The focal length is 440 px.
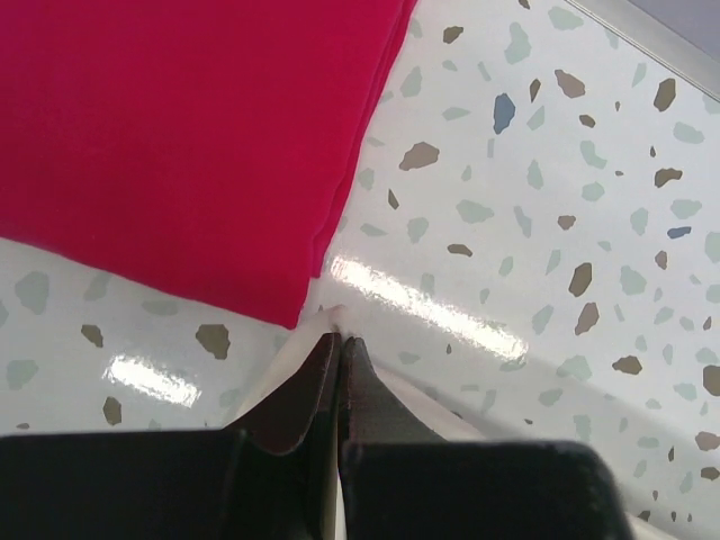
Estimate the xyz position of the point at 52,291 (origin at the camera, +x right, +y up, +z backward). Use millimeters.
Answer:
(-148, -9, -203)

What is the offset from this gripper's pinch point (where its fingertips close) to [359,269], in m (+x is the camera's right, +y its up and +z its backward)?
(0.004, 0.027, -0.079)

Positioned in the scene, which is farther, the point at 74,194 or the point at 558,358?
the point at 558,358

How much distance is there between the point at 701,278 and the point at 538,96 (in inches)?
5.88

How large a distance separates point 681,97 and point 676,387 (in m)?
0.17

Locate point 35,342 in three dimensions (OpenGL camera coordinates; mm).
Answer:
(-156, -32, -203)

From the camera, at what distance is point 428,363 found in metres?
0.24

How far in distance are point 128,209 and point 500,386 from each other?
0.679ft

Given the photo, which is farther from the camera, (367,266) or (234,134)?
(367,266)

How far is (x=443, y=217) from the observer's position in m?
0.23

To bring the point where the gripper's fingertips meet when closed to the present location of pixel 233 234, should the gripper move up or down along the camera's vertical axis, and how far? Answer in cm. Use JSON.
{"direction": "up", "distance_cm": 4.2}

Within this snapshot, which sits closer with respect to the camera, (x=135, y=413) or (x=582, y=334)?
(x=135, y=413)

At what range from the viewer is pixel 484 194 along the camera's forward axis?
0.24 metres

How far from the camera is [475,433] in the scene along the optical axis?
242mm

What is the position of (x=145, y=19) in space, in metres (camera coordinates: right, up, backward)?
(-0.097, 0.111, -0.189)

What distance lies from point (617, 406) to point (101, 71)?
31.8 cm

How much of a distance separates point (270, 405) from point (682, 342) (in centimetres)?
27.4

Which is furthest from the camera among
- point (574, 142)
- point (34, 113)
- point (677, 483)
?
point (677, 483)

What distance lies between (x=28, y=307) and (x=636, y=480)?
1.127 feet

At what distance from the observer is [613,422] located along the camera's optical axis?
0.26 metres

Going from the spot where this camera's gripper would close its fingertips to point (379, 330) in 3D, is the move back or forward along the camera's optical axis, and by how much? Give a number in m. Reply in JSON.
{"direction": "forward", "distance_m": 0.083}

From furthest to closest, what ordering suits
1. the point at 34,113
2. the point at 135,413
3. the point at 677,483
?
the point at 677,483, the point at 135,413, the point at 34,113

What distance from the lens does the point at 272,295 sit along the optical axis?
19.9cm

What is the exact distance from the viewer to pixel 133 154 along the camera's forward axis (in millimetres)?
190

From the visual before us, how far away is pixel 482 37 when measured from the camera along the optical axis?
23.3 centimetres

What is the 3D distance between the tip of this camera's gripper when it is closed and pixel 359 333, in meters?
0.08

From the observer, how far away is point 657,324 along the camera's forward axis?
259mm
